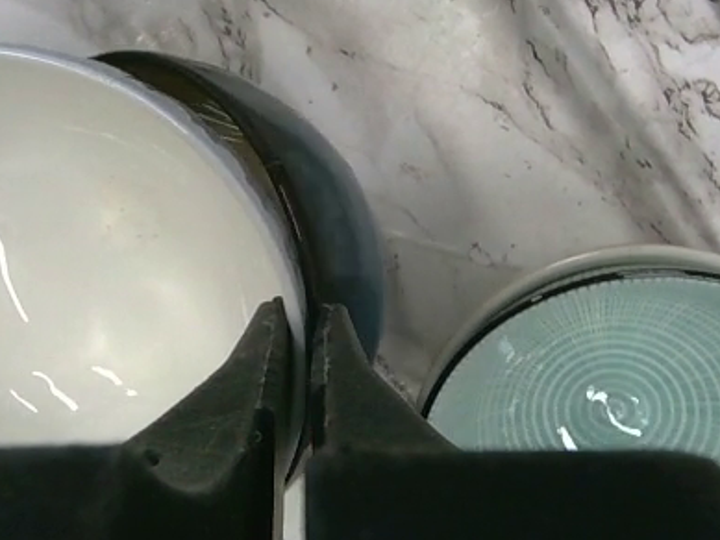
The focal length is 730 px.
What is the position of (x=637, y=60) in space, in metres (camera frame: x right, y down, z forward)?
(0.088, -0.067, 0.228)

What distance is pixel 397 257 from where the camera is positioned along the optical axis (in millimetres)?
248

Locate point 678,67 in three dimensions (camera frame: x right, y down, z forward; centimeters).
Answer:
(10.1, -6.4, 22.7)

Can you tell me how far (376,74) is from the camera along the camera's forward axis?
23.9 centimetres

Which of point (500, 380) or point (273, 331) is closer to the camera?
point (273, 331)

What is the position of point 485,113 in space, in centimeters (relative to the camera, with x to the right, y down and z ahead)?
(4.1, -5.1, 23.7)

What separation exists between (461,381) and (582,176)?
94mm

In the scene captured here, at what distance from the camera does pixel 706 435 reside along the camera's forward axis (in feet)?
0.665

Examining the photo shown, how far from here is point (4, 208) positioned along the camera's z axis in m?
0.172

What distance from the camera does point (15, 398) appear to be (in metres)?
0.185

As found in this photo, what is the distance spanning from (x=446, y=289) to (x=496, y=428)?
2.30 inches

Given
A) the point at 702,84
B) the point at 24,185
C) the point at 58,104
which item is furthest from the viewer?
the point at 702,84

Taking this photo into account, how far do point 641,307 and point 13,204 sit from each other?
16.2 centimetres

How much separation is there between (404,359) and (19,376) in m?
0.123

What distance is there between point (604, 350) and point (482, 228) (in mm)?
59

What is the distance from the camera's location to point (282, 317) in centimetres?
13.4

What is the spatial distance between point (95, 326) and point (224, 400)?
10.7cm

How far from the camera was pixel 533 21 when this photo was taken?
23.0 centimetres

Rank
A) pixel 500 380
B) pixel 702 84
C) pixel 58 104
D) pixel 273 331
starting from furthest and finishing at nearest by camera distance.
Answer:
pixel 702 84 > pixel 500 380 > pixel 58 104 > pixel 273 331

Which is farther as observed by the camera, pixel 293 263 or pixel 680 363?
pixel 680 363

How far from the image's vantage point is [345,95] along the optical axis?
9.50 inches

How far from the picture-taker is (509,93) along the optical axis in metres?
0.235
